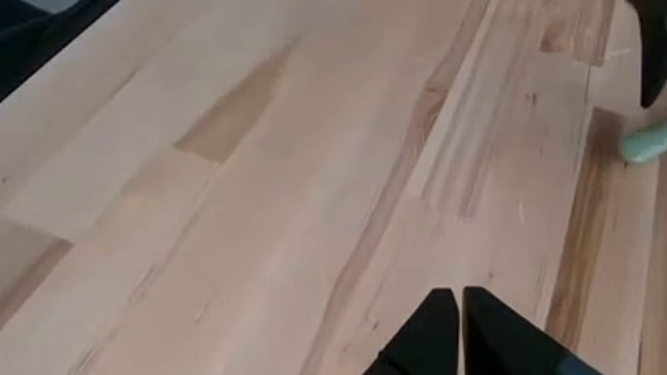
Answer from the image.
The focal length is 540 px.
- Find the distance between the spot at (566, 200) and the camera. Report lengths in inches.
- Roughly 10.9in from the viewpoint.
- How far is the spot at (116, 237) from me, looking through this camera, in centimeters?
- Its depth is about 27.2cm.
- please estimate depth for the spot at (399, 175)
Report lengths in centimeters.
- It's 29.0cm away.
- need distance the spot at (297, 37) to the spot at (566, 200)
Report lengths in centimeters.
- Estimated: 20.0cm.
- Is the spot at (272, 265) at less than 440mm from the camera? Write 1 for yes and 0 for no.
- 1
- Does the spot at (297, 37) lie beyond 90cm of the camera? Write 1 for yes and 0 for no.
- 0
